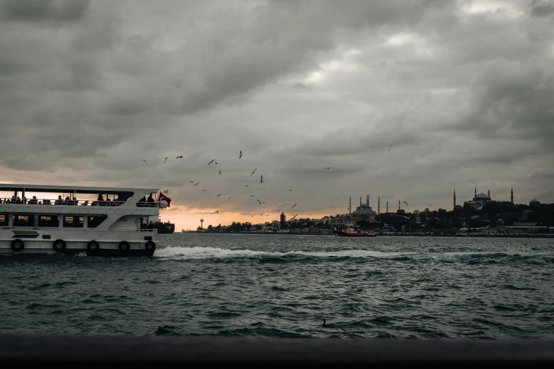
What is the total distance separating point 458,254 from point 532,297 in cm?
3521

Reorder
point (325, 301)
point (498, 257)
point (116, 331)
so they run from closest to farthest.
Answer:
point (116, 331) < point (325, 301) < point (498, 257)

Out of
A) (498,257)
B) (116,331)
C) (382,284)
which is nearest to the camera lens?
(116,331)

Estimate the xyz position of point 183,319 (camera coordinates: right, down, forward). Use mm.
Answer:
(-3399, 4931, 17328)

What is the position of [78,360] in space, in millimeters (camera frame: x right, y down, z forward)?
(-682, 605, 1639)

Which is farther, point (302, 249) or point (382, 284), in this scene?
point (302, 249)

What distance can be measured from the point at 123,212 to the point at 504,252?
5658cm

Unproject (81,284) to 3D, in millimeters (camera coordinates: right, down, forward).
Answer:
(-10862, 5569, 26484)

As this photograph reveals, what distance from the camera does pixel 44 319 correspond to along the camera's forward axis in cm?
1703

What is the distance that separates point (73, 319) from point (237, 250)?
46432 millimetres

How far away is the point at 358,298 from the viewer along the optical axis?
22750 mm

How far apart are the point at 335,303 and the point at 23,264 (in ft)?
84.9

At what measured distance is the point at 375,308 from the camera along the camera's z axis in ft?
66.4

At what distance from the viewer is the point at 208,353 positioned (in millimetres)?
1675

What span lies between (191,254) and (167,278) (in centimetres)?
2311

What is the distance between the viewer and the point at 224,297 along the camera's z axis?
74.7 ft

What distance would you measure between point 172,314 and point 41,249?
92.6ft

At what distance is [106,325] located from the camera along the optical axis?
16188 millimetres

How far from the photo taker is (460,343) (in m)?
1.71

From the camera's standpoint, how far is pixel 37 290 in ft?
78.0

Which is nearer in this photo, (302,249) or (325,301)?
(325,301)

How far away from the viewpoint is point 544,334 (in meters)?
15.8

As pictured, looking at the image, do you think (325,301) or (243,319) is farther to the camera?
(325,301)
